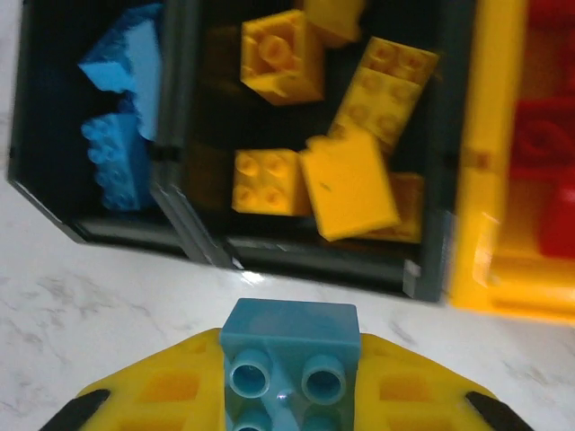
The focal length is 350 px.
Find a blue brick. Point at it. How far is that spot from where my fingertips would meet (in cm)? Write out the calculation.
Where the fingertips would meet: at (289, 354), depth ~ 9.3 cm
Blue brick: at (119, 153), depth ~ 23.1 cm
Ahead = object depth - fingertip depth = 23.1 - 9.3 = 13.8 cm
Right of the fingertips ~ -11.1 cm
Down from the fingertips ~ -7.9 cm
Distance = sqrt(ahead**2 + right**2 + down**2) = sqrt(13.8**2 + (-11.1)**2 + (-7.9)**2) = 19.4 cm
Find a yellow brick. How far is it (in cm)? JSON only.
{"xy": [282, 49], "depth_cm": 17.6}
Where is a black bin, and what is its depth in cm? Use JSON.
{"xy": [212, 117], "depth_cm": 16.9}
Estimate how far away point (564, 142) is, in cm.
13.9
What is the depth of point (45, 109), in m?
0.214
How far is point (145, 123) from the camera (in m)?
0.194
